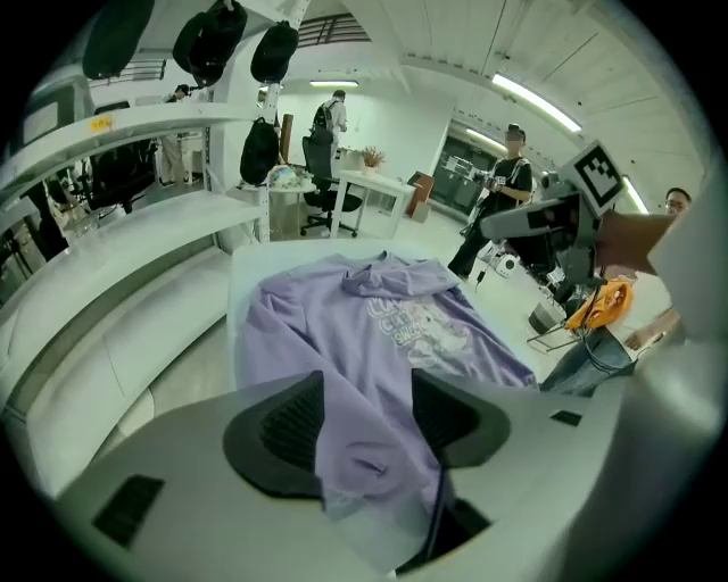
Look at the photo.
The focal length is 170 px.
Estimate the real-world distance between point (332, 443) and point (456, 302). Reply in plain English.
Close to 1.3 ft.
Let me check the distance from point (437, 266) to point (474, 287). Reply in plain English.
Looks like 6.3 ft.
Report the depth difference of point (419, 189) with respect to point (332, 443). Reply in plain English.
About 10.3 ft further away.
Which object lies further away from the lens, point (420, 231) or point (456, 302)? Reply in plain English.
I'd go with point (420, 231).
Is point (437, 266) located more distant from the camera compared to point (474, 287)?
no
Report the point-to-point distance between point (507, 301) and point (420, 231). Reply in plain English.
About 6.1 ft, straight-line.
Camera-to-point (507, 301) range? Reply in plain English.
About 6.5 ft from the camera.
